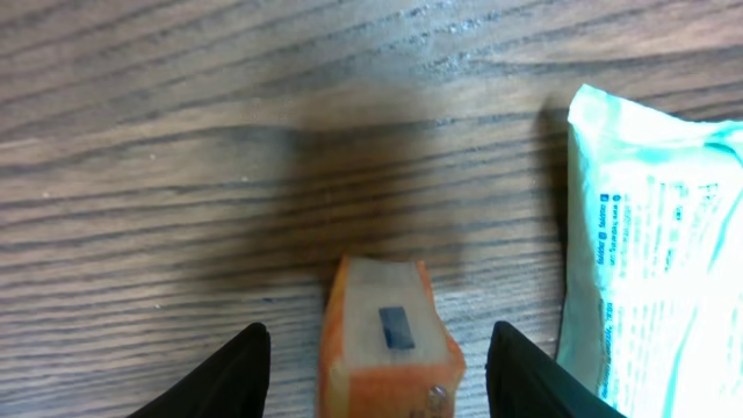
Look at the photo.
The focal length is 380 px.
Operator: In a Ken Burns effect going from the orange snack packet located at 392,366 to the teal wipes pack located at 651,338, does the view drift right or left?
Robot: right
Operator: If the gripper sweeps from the far left of the camera view to the far right, does it pass the teal wipes pack located at 651,338 before or after passing its current position?
Robot: after
